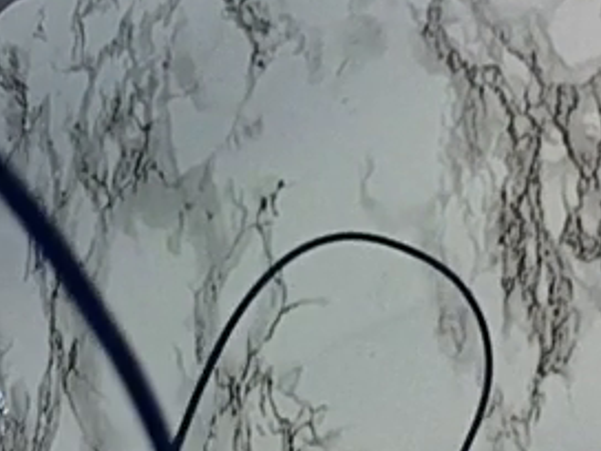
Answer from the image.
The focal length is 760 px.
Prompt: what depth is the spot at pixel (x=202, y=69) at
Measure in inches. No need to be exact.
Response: 14 inches.

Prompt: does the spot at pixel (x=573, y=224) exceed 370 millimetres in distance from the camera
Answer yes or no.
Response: No.

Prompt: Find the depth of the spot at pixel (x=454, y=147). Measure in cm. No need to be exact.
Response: 27 centimetres.

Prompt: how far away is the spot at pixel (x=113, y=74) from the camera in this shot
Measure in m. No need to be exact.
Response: 0.39 metres.

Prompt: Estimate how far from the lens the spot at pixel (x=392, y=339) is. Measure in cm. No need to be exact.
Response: 25 centimetres.

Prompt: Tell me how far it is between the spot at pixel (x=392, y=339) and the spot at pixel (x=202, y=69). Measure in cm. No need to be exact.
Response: 17 centimetres.

